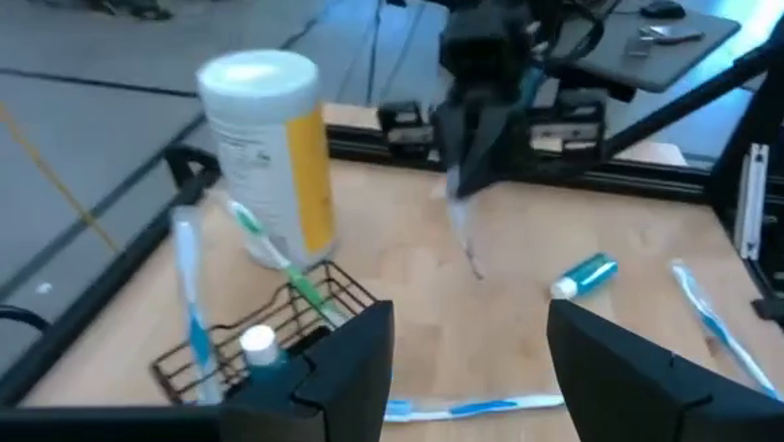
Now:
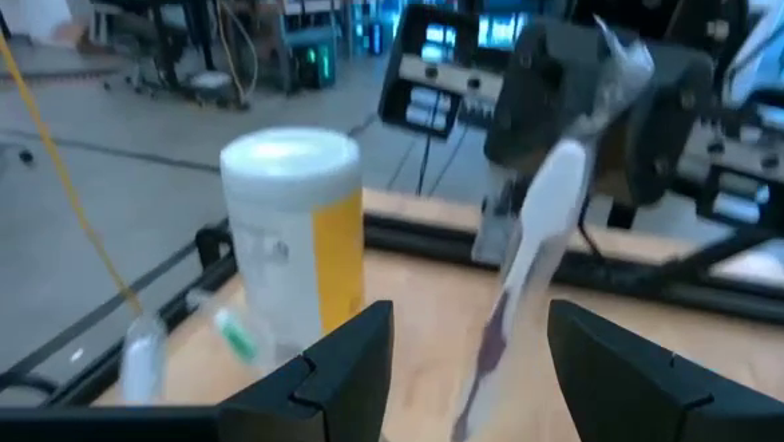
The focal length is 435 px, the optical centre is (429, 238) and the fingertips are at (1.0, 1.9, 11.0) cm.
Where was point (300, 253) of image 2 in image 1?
[279, 159]
